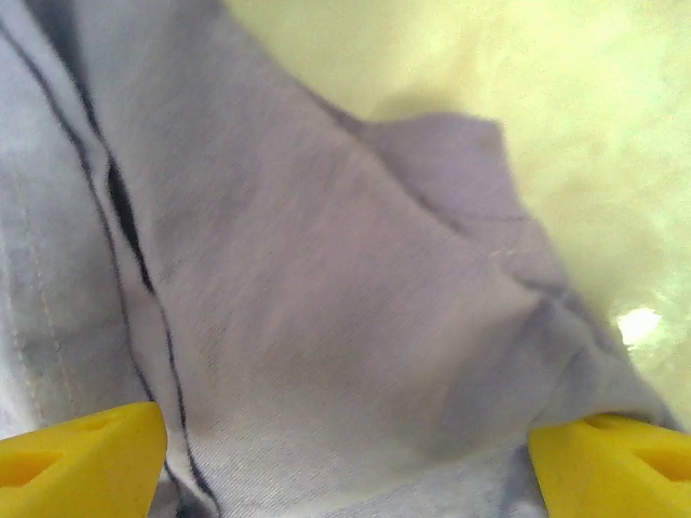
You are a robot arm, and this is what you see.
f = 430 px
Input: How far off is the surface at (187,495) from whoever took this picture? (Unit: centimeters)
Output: The depth is 10.3 centimeters.
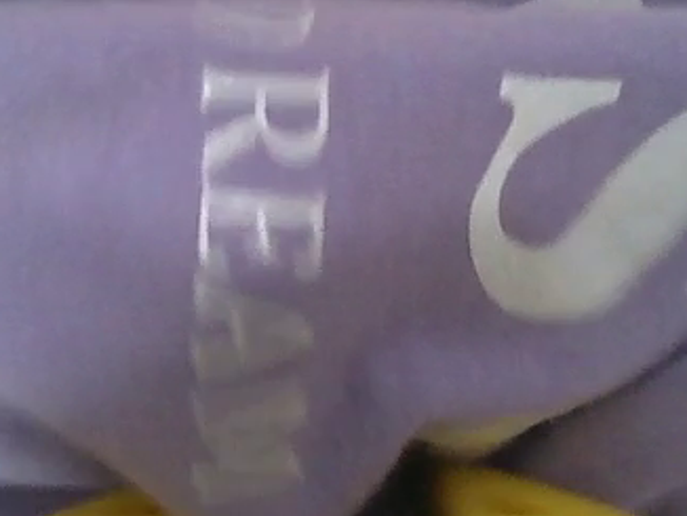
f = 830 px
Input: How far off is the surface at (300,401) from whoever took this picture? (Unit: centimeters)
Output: The depth is 7.6 centimeters.
